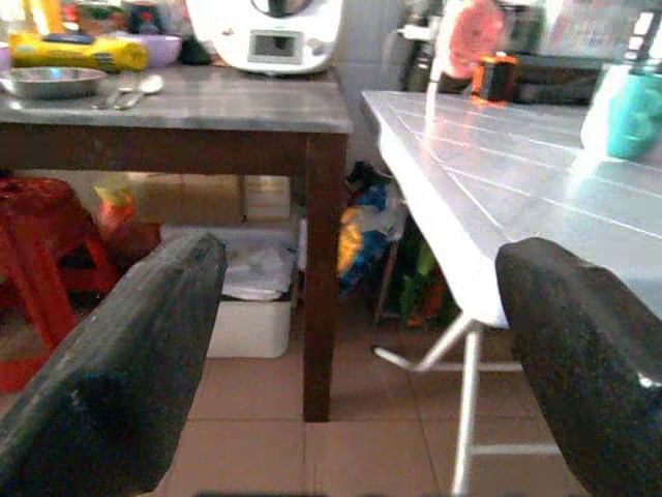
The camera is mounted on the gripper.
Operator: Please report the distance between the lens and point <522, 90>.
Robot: About 81.1 centimetres
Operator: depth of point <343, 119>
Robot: About 61.4 centimetres
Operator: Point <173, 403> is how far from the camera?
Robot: About 7.1 centimetres
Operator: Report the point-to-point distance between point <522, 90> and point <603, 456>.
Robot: About 87.8 centimetres
